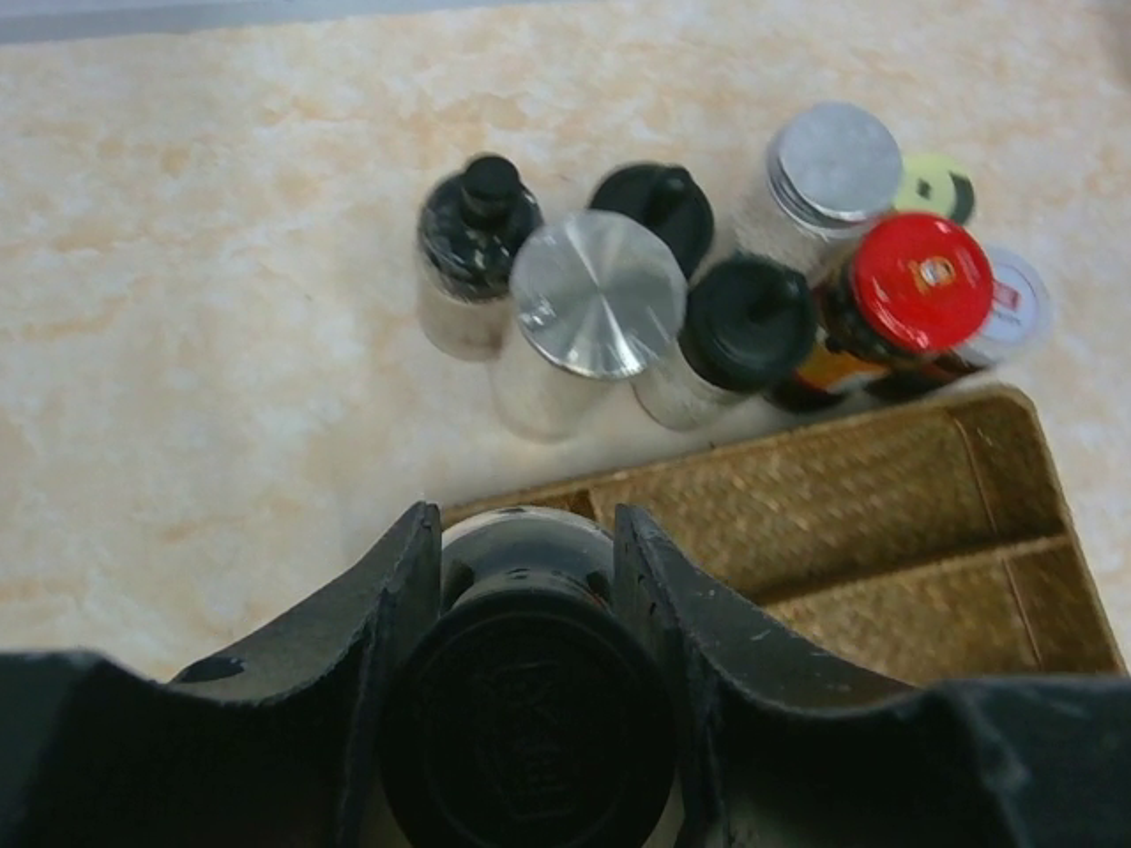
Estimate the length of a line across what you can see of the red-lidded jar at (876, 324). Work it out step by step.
True size ≈ 5.8 cm
Edges: (841, 255), (898, 367)
Size in pixels = √((898 − 841)² + (367 − 255)²) = 126 px
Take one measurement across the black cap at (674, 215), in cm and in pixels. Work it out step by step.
True size ≈ 5.6 cm
Edges: (615, 172), (711, 241)
Size in pixels = √((711 − 615)² + (241 − 172)²) = 118 px
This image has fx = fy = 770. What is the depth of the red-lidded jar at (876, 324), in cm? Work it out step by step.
Distance from the camera = focal length × true size / size in pixels = 770 × 5.8 / 126 = 35.4 cm
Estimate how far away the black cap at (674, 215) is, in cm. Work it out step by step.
Distance from the camera = focal length × true size / size in pixels = 770 × 5.6 / 118 = 36.5 cm
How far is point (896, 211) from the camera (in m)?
0.38
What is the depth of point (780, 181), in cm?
33.1
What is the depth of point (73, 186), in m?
0.44
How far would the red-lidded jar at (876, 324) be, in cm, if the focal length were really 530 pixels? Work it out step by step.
Distance from the camera = focal length × true size / size in pixels = 530 × 5.8 / 126 = 24.4 cm
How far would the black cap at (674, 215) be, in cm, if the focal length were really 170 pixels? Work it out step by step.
Distance from the camera = focal length × true size / size in pixels = 170 × 5.6 / 118 = 8.1 cm
